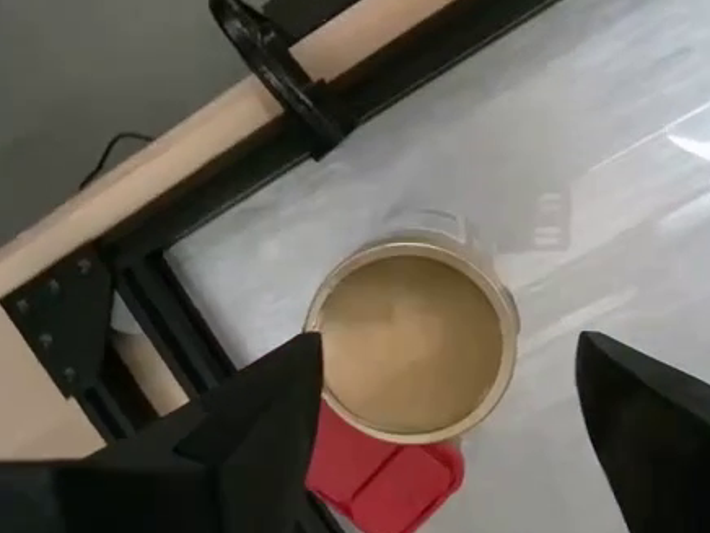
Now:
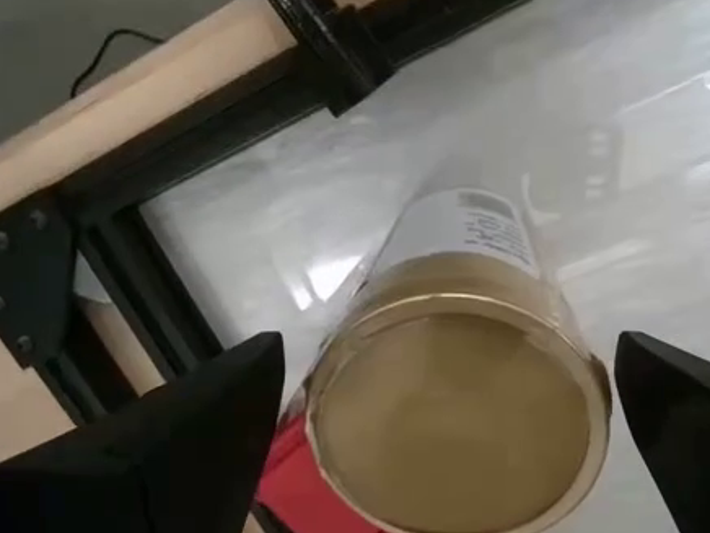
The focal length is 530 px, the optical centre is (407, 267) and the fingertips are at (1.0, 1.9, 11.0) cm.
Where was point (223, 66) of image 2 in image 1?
[229, 133]
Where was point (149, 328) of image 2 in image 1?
[174, 353]
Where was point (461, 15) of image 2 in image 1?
[408, 77]
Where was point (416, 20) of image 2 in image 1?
[371, 85]
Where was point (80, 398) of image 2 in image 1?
[115, 421]
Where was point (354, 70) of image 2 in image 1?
[328, 126]
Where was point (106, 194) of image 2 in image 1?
[138, 241]
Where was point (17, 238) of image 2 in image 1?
[65, 284]
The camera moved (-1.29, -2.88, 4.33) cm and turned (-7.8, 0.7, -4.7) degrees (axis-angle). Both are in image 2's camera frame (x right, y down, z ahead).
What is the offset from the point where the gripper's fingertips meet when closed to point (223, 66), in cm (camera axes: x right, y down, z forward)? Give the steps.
In image 1: (229, 133)
Lens distortion: small
With the camera's turn undone = (229, 133) rotated by (7.8, -0.7, 4.7) degrees = (228, 37)
Disparity in y = 37 - 66 = -29 px
Pixels from centre = 37 - 267 = -230 px
Depth = (focal length · move down - pixels from centre · move ahead) / disparity = (530 · (-2.88) - (-230) · 4.33) / (-29) = (-1526.4 - (-995.9)) / (-29) = -530.5 / (-29) = 18.3 cm
Right of the camera = (x - centre x) · depth / focal length = (223 - 407) · 18.3 / 530 = -6.4 cm
Down from the camera = (y - centre y) · depth / focal length = (66 - 267) · 18.3 / 530 = -6.9 cm
Offset = (right, down, depth) - fingertips = (-6.4, -6.9, 18.3) - (1.0, 1.9, 11.0) = (-7.4, -8.8, 7.3) cm
Would closing now pinch that exact spot? no
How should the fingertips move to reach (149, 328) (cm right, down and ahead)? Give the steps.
In image 1: (174, 353)
Lens distortion: small
With the camera's turn undone = (174, 353) rotated by (7.8, -0.7, 4.7) degrees = (165, 261)
Disparity in y = 261 - 328 = -67 px
Pixels from centre = 261 - 267 = -6 px
Depth = (focal length · move down - pixels from centre · move ahead) / disparity = (530 · (-2.88) - (-6) · 4.33) / (-67) = (-1526.4 - (-25.98)) / (-67) = -1500.42 / (-67) = 22.4 cm
Right of the camera = (x - centre x) · depth / focal length = (149 - 407) · 22.4 / 530 = -10.9 cm
Down from the camera = (y - centre y) · depth / focal length = (328 - 267) · 22.4 / 530 = 2.6 cm
Offset = (right, down, depth) - fingertips = (-10.9, 2.6, 22.4) - (1.0, 1.9, 11.0) = (-11.9, 0.7, 11.4) cm
Would closing now pinch that exact spot? no
